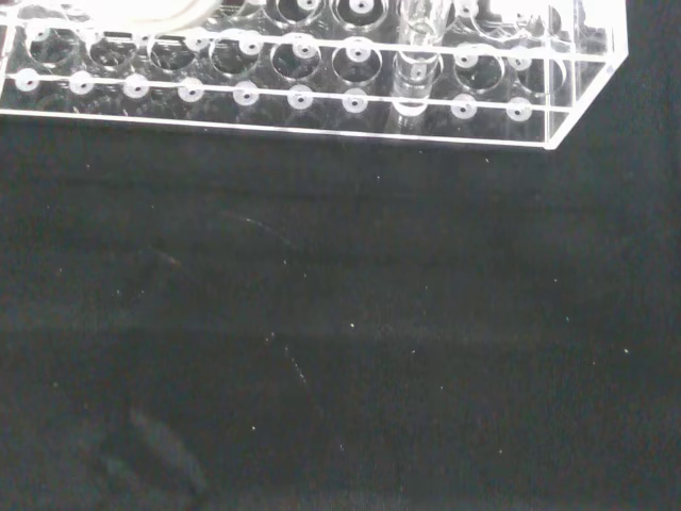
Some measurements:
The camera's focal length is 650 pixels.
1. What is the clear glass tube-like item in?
It is in the clear rack with round holes.
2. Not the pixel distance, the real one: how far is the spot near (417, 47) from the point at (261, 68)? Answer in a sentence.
The point at (261, 68) lies at a distance from the spot near (417, 47) of about 7.4 cm.
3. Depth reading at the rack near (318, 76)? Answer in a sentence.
The camera is separated from the rack near (318, 76) by 27.0 cm.
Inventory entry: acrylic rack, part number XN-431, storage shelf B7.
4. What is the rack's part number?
The rack's part number is XN-431.
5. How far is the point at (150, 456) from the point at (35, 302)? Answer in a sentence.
The straight-line distance between the point at (150, 456) and the point at (35, 302) is 7.6 cm.
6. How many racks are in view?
There is one rack in view.
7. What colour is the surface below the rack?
The surface is black.
